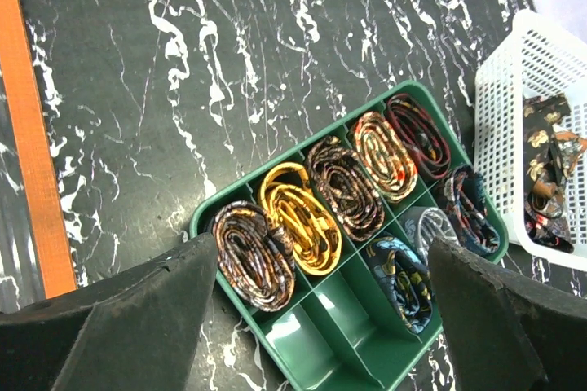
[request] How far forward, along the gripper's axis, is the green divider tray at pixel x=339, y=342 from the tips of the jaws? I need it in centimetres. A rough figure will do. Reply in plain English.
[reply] The approach-axis offset between the TCP and the green divider tray at pixel x=339, y=342 is 3cm.
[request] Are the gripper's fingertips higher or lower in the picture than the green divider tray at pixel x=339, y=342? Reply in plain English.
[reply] In the picture, the gripper's fingertips appear higher than the green divider tray at pixel x=339, y=342.
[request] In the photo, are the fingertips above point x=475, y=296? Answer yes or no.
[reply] Yes.
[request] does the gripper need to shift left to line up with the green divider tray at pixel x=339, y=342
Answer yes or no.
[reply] No
